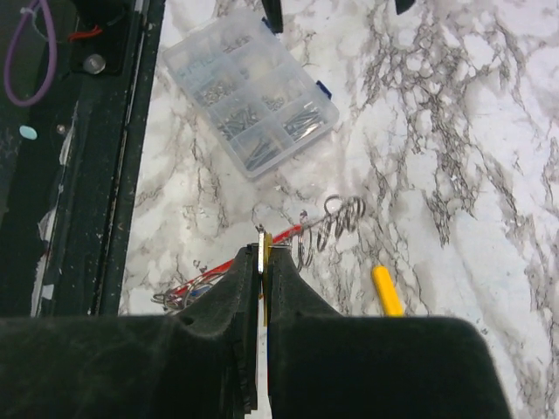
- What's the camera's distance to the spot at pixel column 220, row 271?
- About 15.7 in
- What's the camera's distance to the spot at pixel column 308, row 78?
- About 16.4 in
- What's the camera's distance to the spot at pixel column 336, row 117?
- About 16.0 in
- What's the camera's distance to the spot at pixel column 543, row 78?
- About 18.6 in
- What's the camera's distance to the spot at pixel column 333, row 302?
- About 15.4 in
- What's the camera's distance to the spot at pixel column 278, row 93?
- About 17.4 in
